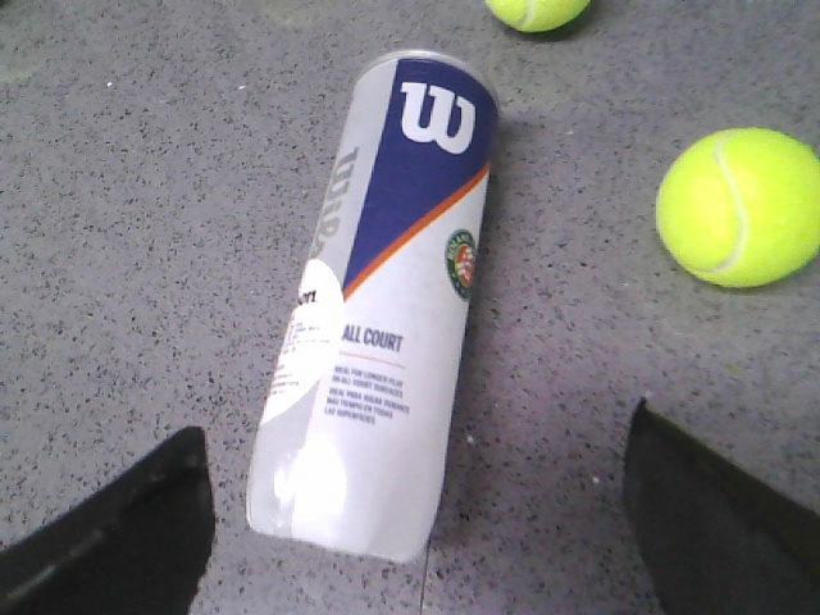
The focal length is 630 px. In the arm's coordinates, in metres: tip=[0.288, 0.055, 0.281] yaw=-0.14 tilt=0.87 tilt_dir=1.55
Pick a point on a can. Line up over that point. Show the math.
Can: at (346, 477)
Spot straight below the gripper: (480, 562)
Error right in the picture ≈ -0.040 m
Error up in the picture ≈ 0.022 m
Picture right, in the arm's axes = (cos(yaw), sin(yaw)) = (cos(-0.14), sin(-0.14)) = (0.990, -0.140)
Picture up, in the arm's axes = (-sin(yaw), cos(yaw)) = (0.140, 0.990)
Move = error right * picture right + error up * picture up = -0.040 * (0.990, -0.140) + 0.022 * (0.140, 0.990) = (-0.037, 0.027) m
Goal = tip + move = (0.288, 0.055) + (-0.037, 0.027) = (0.251, 0.082) m
Distance to move = sqrt((-0.037)^2 + 0.027^2) = 0.046 m
Lined up already (within 0.02 m)? 0.046 >= 0.02, so no
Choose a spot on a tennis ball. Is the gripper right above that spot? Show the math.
Tennis ball: at (738, 197)
Spot straight below the gripper: (480, 562)
Error right in the picture ≈ 0.112 m
Error up in the picture ≈ 0.122 m
Picture right, in the arm's axes = (cos(yaw), sin(yaw)) = (cos(-0.14), sin(-0.14)) = (0.990, -0.140)
Picture up, in the arm's axes = (-sin(yaw), cos(yaw)) = (0.140, 0.990)
Move = error right * picture right + error up * picture up = 0.112 * (0.990, -0.140) + 0.122 * (0.140, 0.990) = (0.128, 0.105) m
Goal = tip + move = (0.288, 0.055) + (0.128, 0.105) = (0.416, 0.160) m
Distance to move = sqrt(0.128^2 + 0.105^2) = 0.166 m
Lined up (within 0.02 m)? 0.166 >= 0.02, so no
